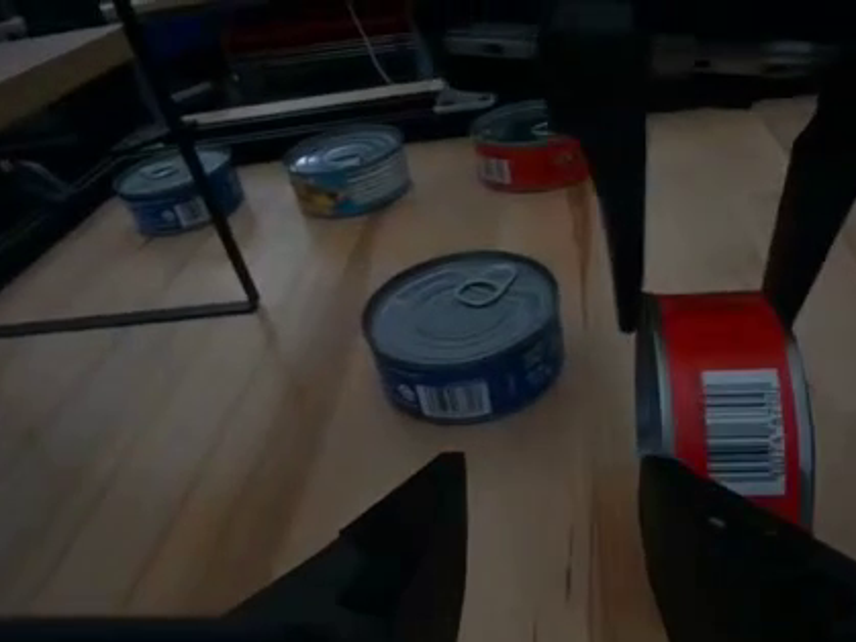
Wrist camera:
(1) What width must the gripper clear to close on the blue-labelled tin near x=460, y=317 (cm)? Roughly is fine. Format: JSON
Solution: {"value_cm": 7}
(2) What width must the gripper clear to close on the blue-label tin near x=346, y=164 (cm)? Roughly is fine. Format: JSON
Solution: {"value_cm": 8}
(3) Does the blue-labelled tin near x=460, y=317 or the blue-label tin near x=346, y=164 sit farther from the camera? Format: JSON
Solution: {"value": "blue-label tin"}
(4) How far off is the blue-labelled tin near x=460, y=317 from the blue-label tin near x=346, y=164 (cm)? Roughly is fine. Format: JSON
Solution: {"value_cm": 21}
